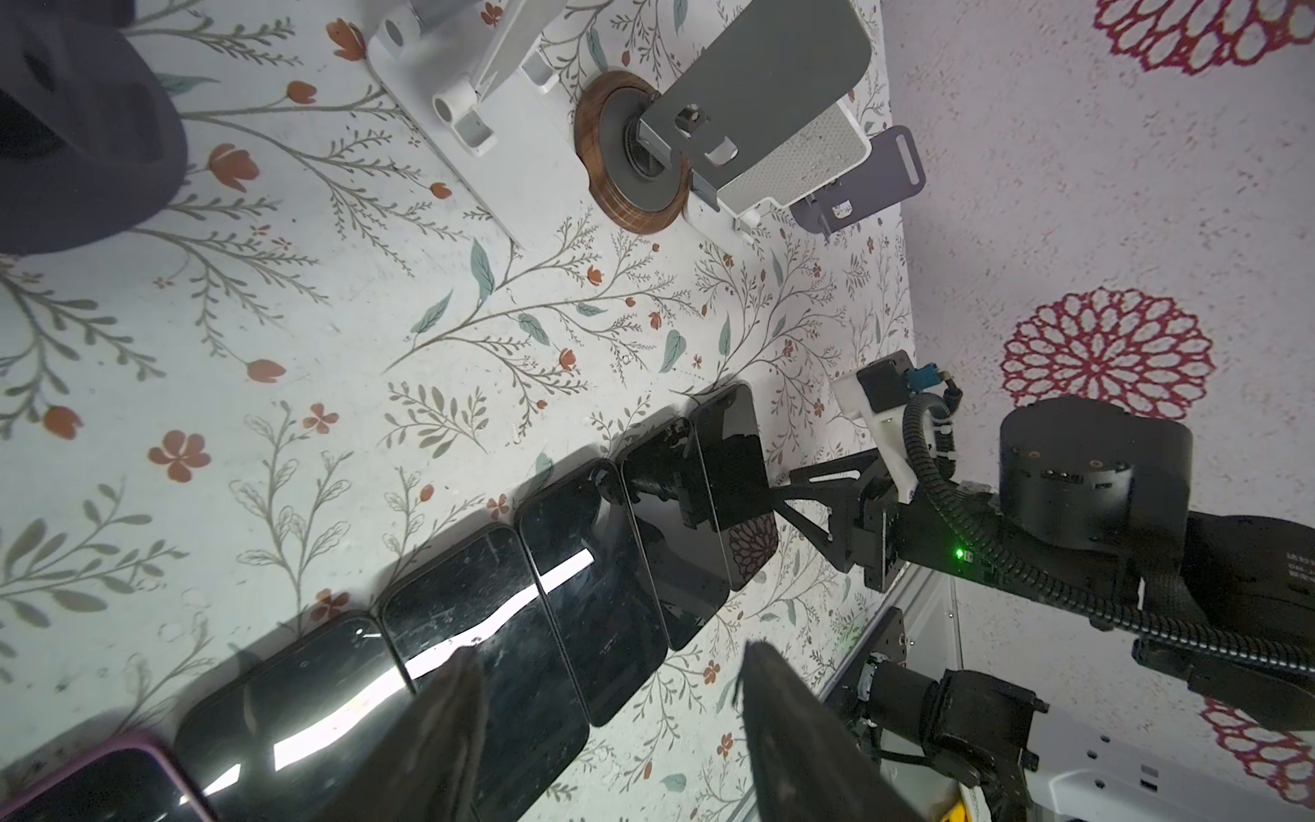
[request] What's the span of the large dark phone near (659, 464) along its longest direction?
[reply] 6 in
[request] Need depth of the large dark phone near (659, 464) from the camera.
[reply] 12 in
